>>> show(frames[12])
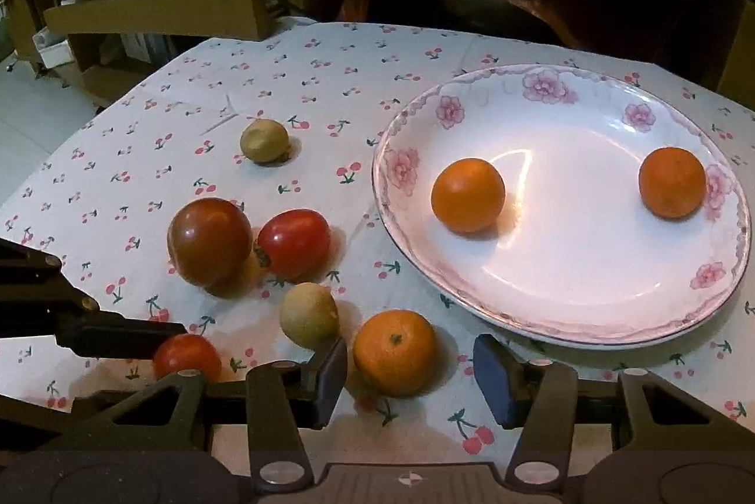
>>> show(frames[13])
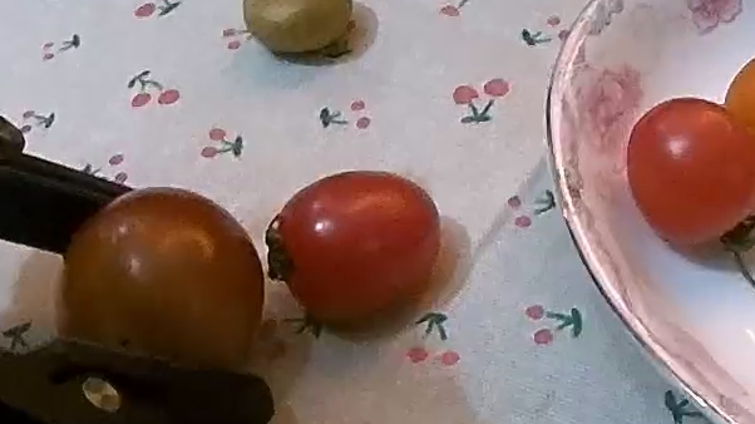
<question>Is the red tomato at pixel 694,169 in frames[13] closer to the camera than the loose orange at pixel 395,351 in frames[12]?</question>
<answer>Nope.</answer>
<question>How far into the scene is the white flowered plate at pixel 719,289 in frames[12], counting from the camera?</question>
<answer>13.7 centimetres.</answer>
